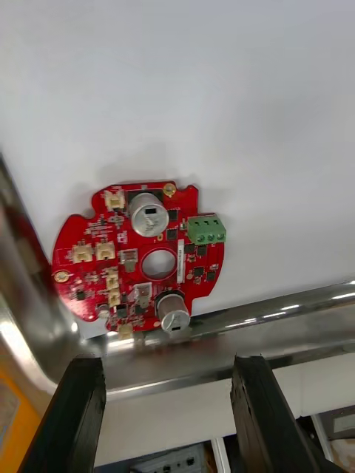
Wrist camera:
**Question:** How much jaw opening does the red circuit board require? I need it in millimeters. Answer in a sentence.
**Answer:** It's about 90 millimetres across.

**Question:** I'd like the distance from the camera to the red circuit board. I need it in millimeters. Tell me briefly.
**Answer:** Depth: 150 millimetres.

